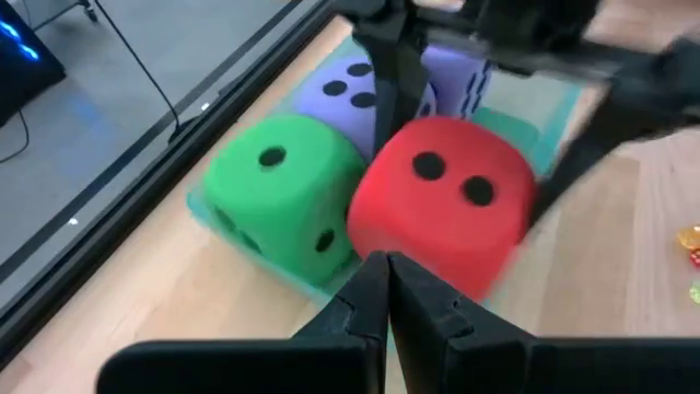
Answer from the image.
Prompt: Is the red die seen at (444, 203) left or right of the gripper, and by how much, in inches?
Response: Roughly 1.1 in to the right.

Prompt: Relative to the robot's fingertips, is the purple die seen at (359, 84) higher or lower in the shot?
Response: In the shot, the purple die seen at (359, 84) appears higher than the robot's fingertips.

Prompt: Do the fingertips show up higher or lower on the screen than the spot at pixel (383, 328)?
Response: In the camera image, the fingertips appear higher than the spot at pixel (383, 328).

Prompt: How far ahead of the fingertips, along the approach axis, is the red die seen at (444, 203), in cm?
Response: Still 4.7 cm.

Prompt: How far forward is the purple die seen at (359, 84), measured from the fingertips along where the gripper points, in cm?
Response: Roughly 14.8 cm ahead of the tips.

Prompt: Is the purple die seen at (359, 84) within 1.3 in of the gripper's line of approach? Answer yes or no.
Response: no

